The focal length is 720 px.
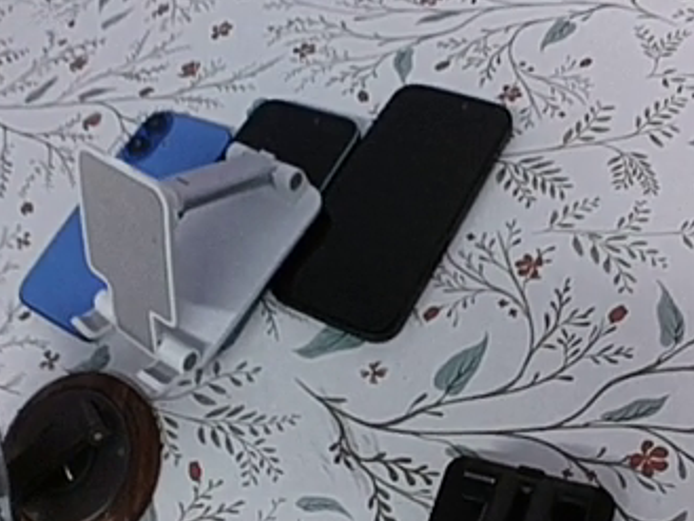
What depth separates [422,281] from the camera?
0.330 m

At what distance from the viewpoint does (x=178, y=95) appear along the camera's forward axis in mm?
452

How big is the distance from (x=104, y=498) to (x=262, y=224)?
15.1 cm

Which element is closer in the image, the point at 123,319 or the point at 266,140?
the point at 123,319

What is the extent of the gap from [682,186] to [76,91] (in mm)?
402

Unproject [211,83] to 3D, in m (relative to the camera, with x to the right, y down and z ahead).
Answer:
(-0.088, -0.114, 0.451)

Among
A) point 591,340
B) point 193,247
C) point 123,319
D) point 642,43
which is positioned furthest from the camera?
point 642,43

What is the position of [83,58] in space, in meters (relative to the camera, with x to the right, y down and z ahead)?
(-0.201, -0.151, 0.506)

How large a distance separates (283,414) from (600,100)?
23.6 centimetres

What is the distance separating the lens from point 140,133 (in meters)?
0.428

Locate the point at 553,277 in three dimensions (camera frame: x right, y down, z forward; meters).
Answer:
(0.095, 0.008, 0.321)

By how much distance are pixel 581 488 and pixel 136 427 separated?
0.198 meters

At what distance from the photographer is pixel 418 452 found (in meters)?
0.293

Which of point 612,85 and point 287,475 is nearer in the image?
point 287,475

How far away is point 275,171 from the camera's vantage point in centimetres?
34.5

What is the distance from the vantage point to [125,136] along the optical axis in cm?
44.4

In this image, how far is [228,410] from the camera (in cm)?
32.4

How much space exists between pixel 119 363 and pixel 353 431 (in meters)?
0.129

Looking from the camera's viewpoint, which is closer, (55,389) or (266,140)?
(55,389)

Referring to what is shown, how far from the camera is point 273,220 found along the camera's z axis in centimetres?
35.2

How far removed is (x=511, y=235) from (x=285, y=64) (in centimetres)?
19.3

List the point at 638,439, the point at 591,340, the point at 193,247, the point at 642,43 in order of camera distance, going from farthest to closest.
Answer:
the point at 642,43
the point at 193,247
the point at 591,340
the point at 638,439

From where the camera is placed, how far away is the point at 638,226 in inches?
12.77
